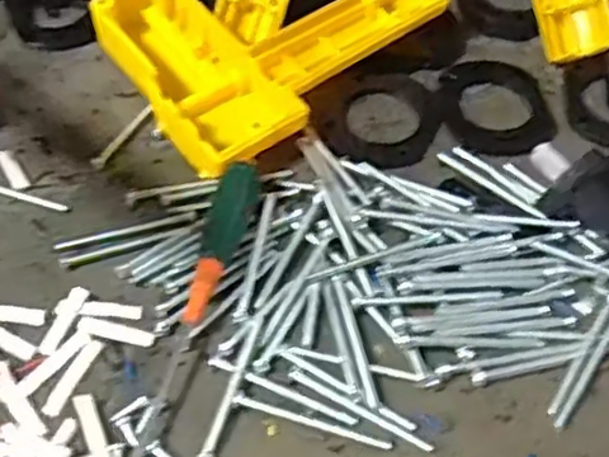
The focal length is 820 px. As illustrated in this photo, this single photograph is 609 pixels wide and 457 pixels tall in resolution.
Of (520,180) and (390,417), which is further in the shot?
(520,180)

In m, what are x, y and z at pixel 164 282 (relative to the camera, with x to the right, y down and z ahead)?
(-0.055, 0.021, 0.319)

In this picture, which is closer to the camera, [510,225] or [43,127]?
[510,225]

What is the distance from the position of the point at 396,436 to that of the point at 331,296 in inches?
2.37

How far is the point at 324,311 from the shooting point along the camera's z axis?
31.3 centimetres

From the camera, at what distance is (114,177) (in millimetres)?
356

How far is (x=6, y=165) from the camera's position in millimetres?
357

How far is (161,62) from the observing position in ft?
1.279

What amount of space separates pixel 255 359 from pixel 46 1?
233 mm

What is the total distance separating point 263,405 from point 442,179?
0.129m

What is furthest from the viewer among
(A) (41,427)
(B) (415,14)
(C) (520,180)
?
(B) (415,14)

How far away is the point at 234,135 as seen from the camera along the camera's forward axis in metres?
0.365

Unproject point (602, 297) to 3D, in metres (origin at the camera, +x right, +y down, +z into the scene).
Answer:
(0.115, 0.027, 0.318)

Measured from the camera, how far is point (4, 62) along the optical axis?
15.78 inches

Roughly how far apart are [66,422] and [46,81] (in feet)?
0.596

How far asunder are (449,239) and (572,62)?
0.429 feet

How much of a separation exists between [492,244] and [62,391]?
6.88 inches

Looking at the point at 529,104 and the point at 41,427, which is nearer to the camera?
the point at 41,427

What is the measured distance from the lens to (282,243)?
1.093ft

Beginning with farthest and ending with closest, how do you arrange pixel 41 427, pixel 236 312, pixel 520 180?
pixel 520 180, pixel 236 312, pixel 41 427

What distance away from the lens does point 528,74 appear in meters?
0.400

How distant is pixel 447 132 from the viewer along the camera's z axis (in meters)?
0.375

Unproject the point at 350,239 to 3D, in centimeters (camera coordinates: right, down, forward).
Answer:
(1.9, 0.4, 33.2)
